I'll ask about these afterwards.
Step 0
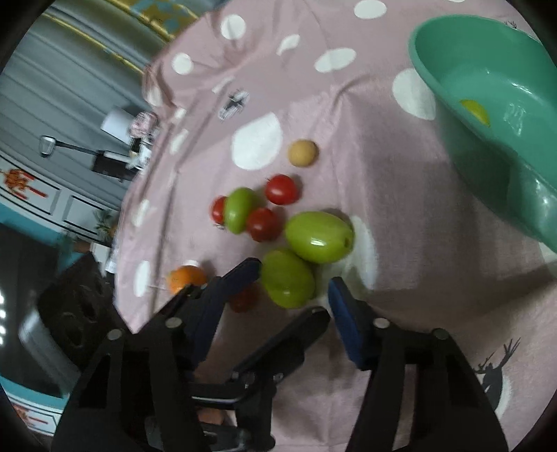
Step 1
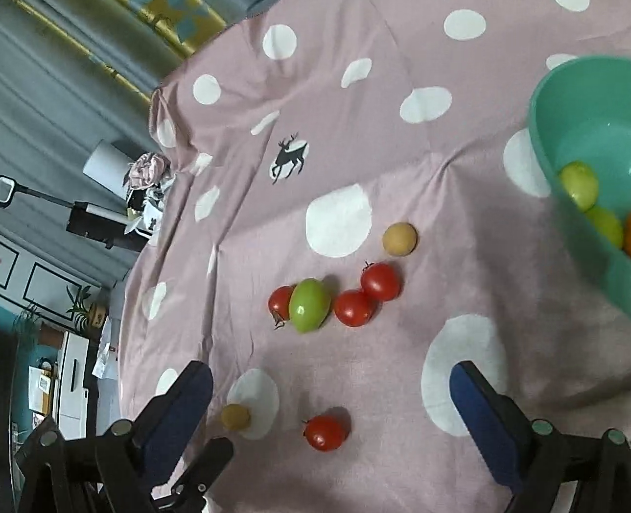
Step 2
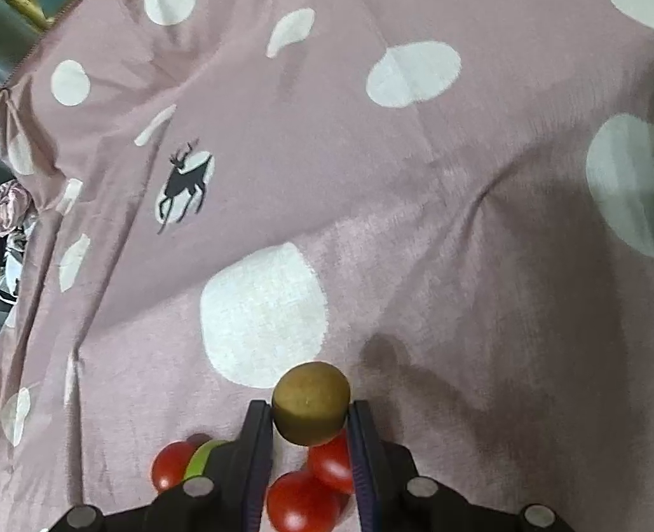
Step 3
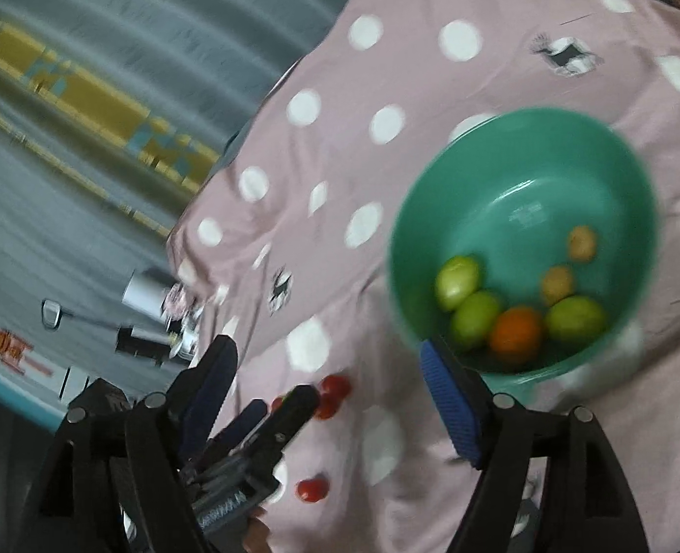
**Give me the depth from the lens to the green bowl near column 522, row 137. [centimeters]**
I'd estimate 19.9 cm.

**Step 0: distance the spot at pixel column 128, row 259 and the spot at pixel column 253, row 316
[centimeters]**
Somewhere around 38.6 cm.

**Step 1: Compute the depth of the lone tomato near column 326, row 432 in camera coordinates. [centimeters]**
Looks like 18.3 cm.

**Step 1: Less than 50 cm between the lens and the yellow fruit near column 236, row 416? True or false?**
True.

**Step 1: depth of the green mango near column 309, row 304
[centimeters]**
Roughly 23.9 cm.

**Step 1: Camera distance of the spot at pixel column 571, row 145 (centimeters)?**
Maybe 16.4 cm.

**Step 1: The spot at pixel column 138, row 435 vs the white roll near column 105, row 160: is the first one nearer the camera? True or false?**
True.

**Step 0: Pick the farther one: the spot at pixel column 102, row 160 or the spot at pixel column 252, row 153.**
Looks like the spot at pixel column 102, row 160.

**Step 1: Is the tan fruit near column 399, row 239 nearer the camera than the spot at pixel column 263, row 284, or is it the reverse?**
It looks like the tan fruit near column 399, row 239 is nearer.

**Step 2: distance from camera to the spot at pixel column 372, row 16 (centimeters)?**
Depth: 28.2 cm.

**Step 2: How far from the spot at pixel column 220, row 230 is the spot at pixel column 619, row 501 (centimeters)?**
I'd say 25.2 cm.

